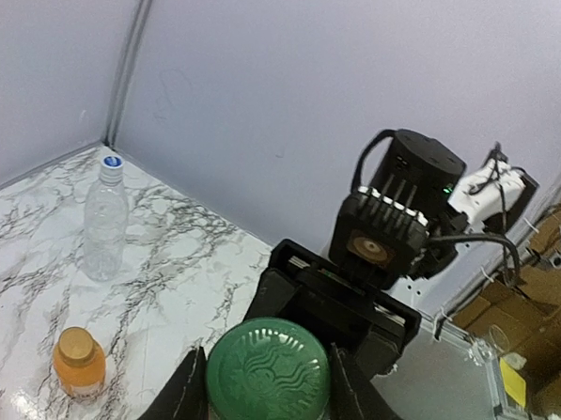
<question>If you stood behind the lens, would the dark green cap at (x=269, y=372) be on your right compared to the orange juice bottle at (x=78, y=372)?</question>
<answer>Yes</answer>
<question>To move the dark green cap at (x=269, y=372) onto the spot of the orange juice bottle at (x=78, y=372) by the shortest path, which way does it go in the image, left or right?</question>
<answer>Left</answer>
